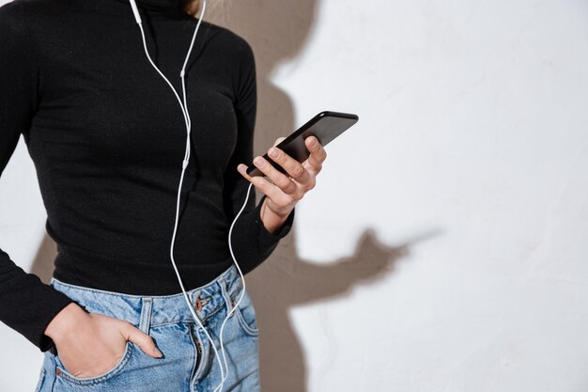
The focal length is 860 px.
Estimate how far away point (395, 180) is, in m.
1.741
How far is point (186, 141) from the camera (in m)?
1.232
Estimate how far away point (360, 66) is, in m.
1.724
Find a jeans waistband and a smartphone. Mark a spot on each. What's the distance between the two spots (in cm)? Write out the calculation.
Jeans waistband: at (158, 304), depth ≈ 117.9 cm
Smartphone: at (310, 128), depth ≈ 114.6 cm
Gap across the image ≈ 31.6 cm
Depth gap = 117.9 − 114.6 = 3.3 cm
Total distance = √(gap across the image² + depth gap²) = √(31.6² + 3.3²) = 31.8 cm
